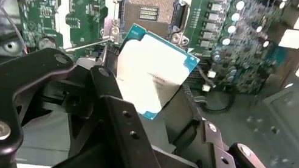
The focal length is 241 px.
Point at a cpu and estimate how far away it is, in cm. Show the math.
Pixel: (154, 71)
Edge pixels: (118, 56), (177, 91)
Span in pixels = sqrt((177 - 118)^2 + (91 - 56)^2) = 69 px
Physical span: about 4.4 cm
Depth = focal length * physical span / span in pixels = 241 * 4.4 / 69 = 15.4 cm
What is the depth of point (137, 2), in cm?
25.3
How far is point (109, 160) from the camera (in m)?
0.075
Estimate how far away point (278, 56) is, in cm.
27.7
